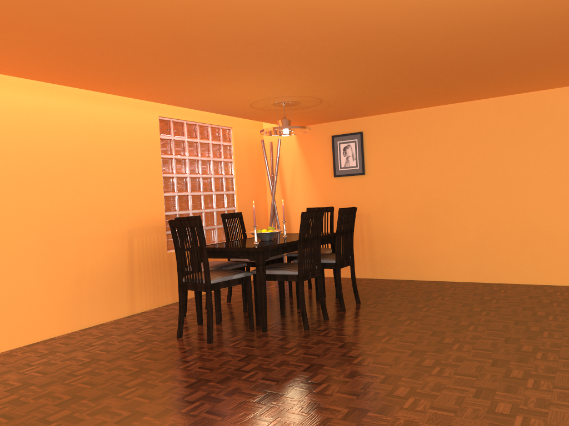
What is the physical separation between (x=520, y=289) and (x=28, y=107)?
13.6 ft

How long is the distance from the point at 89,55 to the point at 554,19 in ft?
7.87

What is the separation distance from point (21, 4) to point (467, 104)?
3.86 meters

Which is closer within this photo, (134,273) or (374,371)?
(374,371)

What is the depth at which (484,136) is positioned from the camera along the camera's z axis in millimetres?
4575

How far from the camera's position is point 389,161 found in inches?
200

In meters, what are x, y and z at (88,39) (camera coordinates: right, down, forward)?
(-0.95, -0.84, 2.37)

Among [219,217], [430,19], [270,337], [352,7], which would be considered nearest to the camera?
[352,7]

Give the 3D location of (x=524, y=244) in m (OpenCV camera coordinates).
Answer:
(2.16, 0.28, 4.44)

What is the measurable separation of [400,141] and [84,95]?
2.98 metres

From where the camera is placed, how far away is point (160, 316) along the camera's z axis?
13.2 feet

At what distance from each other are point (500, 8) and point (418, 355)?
1.79 metres

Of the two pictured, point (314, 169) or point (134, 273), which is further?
point (314, 169)

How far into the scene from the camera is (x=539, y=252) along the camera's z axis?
438 centimetres

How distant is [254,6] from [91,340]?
2.48 metres

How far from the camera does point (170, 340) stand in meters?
3.26

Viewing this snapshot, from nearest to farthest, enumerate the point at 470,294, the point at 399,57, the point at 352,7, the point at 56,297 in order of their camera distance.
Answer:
the point at 352,7 → the point at 399,57 → the point at 56,297 → the point at 470,294

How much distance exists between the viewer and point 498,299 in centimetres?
392

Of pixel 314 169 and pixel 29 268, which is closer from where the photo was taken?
pixel 29 268

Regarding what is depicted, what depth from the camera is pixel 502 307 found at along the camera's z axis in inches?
144

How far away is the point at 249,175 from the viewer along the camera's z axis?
562 cm

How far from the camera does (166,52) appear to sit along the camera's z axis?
2.64 metres

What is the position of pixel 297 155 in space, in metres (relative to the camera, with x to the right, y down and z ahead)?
(0.14, -0.67, 5.65)
